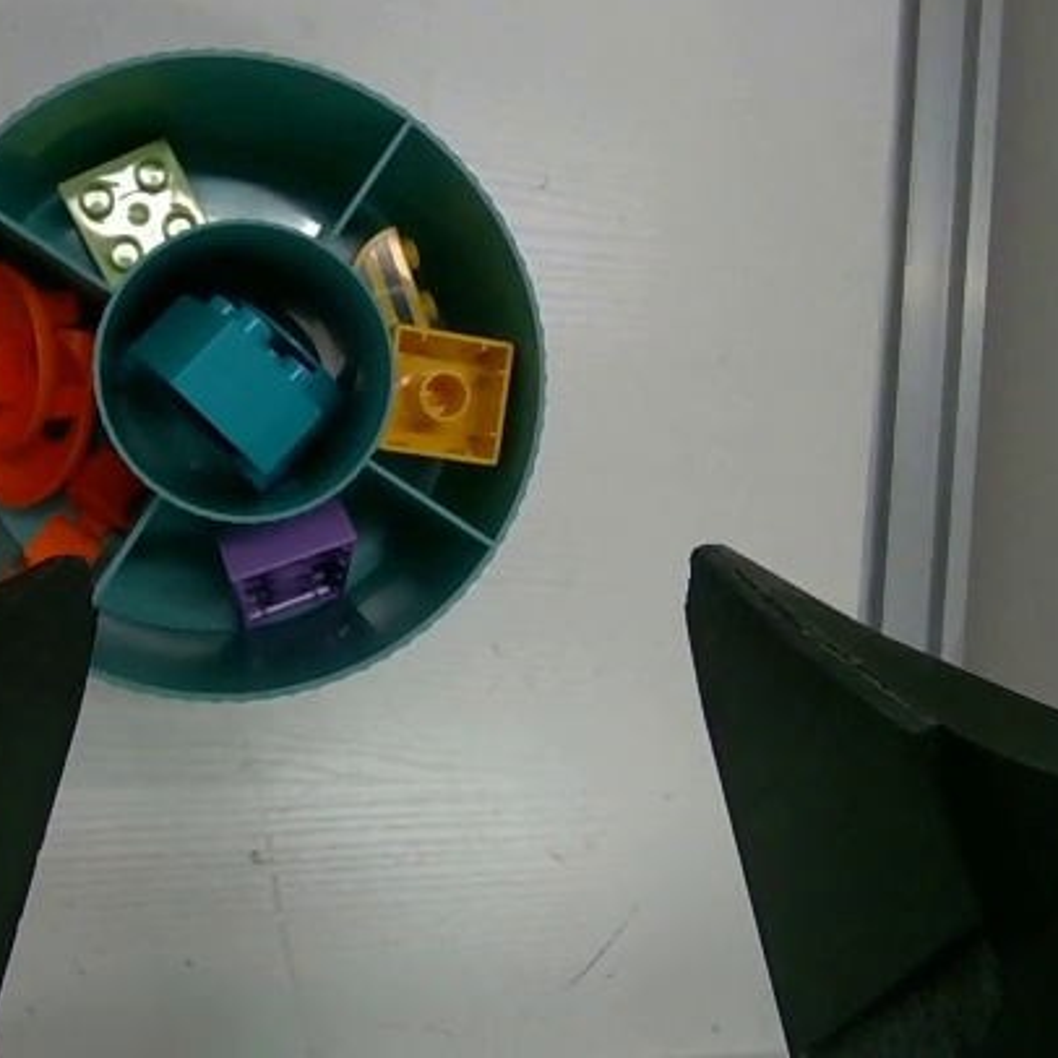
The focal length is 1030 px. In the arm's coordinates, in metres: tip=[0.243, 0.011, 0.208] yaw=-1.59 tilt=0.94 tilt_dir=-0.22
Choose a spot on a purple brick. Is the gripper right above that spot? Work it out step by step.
Purple brick: at (290, 564)
Spot straight below the gripper: (296, 536)
Error right in the picture ≈ -0.002 m
Error up in the picture ≈ -0.006 m
Picture right, in the arm's axes = (cos(yaw), sin(yaw)) = (cos(-1.59), sin(-1.59)) = (-0.019, -1.000)
Picture up, in the arm's axes = (-sin(yaw), cos(yaw)) = (1.000, -0.019)
Move = error right × picture right + error up × picture up = -0.002 × (-0.019, -1.000) + (-0.006) × (1.000, -0.019) = (-0.006, 0.002) m
Target = tip + move = (0.243, 0.011) + (-0.006, 0.002) = (0.237, 0.013) m
Length of the move = √((-0.006)² + 0.002²) = 0.006 m
Lined up (within 0.02 m)? 0.006 < 0.02, so yes
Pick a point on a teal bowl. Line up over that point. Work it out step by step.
Teal bowl: at (282, 144)
Spot straight below the gripper: (296, 536)
Error right in the picture ≈ 0.001 m
Error up in the picture ≈ 0.105 m
Picture right, in the arm's axes = (cos(yaw), sin(yaw)) = (cos(-1.59), sin(-1.59)) = (-0.019, -1.000)
Picture up, in the arm's axes = (-sin(yaw), cos(yaw)) = (1.000, -0.019)
Move = error right × picture right + error up × picture up = 0.001 × (-0.019, -1.000) + 0.105 × (1.000, -0.019) = (0.105, -0.003) m
Target = tip + move = (0.243, 0.011) + (0.105, -0.003) = (0.348, 0.008) m
Length of the move = √(0.105² + (-0.003)²) = 0.105 m
Lined up before moving (within 0.02 m)? 0.105 ≥ 0.02, so no
